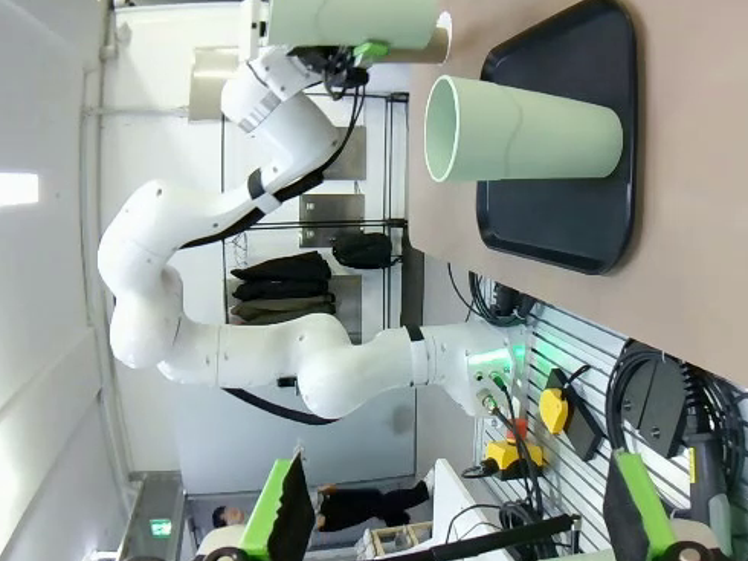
<question>Does the mint cup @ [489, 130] exceed the width that fits between gripper fingers opened to 4.1 inches? Return a boolean.</question>
<answer>False</answer>
<question>Looking from the tray @ [573, 223] in the image, is the mint cup up or down?</question>
<answer>Up</answer>
<question>left or right: which way must the tray @ [573, 223] shift to be centred horizontally in the frame?</question>
<answer>Left</answer>
